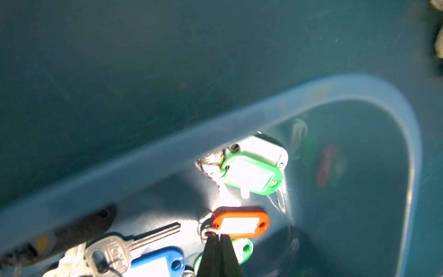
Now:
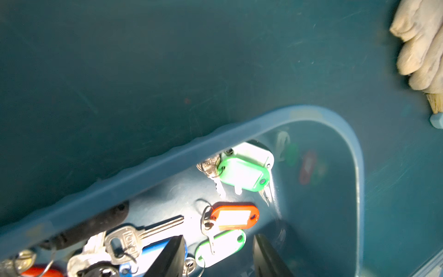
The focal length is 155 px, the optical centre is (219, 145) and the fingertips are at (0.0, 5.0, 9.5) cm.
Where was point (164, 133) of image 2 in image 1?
[155, 125]
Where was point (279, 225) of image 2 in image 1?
[292, 233]
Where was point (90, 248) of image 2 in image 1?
[67, 262]
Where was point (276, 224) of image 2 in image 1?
[288, 231]
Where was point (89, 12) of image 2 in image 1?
out of view
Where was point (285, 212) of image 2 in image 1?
[299, 218]
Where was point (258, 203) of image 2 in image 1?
[267, 208]
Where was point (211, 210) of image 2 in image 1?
[213, 217]
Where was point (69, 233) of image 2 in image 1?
[39, 245]
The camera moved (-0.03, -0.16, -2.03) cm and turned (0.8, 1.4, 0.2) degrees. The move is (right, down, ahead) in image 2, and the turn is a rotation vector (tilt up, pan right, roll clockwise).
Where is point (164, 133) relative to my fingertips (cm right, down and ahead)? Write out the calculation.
Match in image 1: (155, 125)
Lens distortion: small
With the camera's turn undone = (155, 125) rotated by (-0.8, -1.4, -0.2) degrees = (151, 127)
Parallax in x = 151 - 164 = -13 px
Pixels from centre = 151 - 219 = -68 px
Depth = (focal length × move right - pixels from centre × move ahead) / parallax = (155 × (-0.03) - (-68) × (-2.03)) / (-13) = (-4.65 - 138.04) / (-13) = -142.69 / (-13) = 11.0 cm
Right of the camera = (x - centre x) × depth / focal length = (164 - 219) × 11.0 / 155 = -3.9 cm
Down from the camera = (y - centre y) × depth / focal length = (133 - 145) × 11.0 / 155 = -0.9 cm
Offset = (right, down, depth) - fingertips = (-3.9, -0.9, 11.0) - (0.0, 5.0, 9.5) = (-3.9, -5.9, 1.5) cm
If I closed now, would that point be between the fingertips? no
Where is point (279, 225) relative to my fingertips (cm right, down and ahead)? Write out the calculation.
Match in image 1: (292, 233)
Lens distortion: small
With the camera's turn undone = (292, 233) rotated by (-0.8, -1.4, -0.2) degrees = (288, 235)
Parallax in y = 235 - 225 = 10 px
Pixels from centre = 235 - 145 = 90 px
Depth = (focal length × move down - pixels from centre × move ahead) / parallax = (155 × (-0.16) - 90 × (-2.03)) / 10 = (-24.8 - (-182.7)) / 10 = 157.9 / 10 = 15.8 cm
Right of the camera ≈ 6.2 cm
Down from the camera ≈ 7.6 cm
Offset = (right, down, depth) - fingertips = (6.2, 7.6, 15.8) - (0.0, 5.0, 9.5) = (6.2, 2.6, 6.3) cm
If I closed now, would that point be between the fingertips? no
